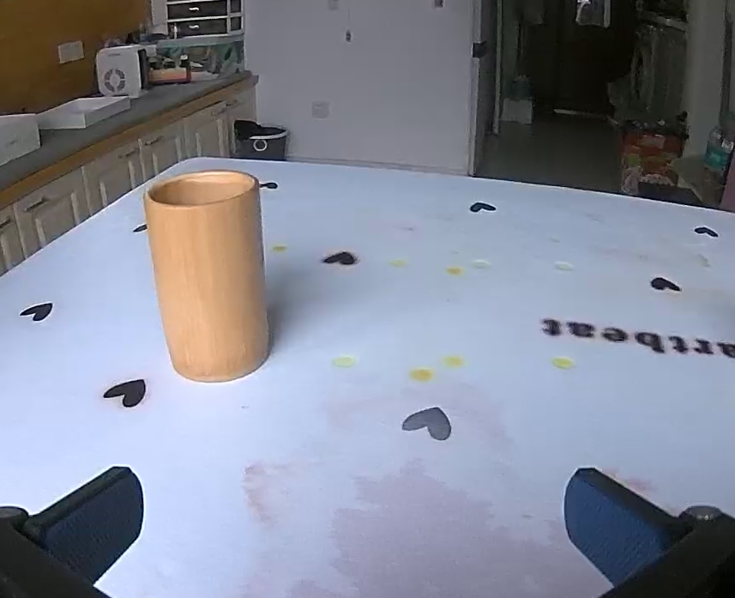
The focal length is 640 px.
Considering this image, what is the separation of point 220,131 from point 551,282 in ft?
8.280

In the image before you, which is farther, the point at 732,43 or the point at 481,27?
the point at 481,27

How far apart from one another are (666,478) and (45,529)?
316 mm

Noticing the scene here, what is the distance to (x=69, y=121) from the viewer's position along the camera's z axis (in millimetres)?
2022

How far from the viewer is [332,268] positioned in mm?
538

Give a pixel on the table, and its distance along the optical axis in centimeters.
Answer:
(442,471), 32.4 centimeters

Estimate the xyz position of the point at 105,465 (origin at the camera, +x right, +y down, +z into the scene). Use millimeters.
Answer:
(-143, 90, 322)

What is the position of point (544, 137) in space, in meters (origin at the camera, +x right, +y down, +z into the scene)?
(1.104, -1.012, 3.820)

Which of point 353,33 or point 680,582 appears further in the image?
point 353,33

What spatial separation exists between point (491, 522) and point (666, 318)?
264 millimetres

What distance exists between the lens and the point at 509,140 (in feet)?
12.225

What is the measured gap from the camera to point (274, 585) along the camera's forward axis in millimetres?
259

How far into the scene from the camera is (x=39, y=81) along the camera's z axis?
7.481ft

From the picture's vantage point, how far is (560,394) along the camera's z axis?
1.256 ft

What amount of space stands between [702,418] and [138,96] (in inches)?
101.83

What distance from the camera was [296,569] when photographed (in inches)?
10.51

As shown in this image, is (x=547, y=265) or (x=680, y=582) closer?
(x=680, y=582)

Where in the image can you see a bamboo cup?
[207, 289]

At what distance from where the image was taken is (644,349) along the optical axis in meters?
0.428
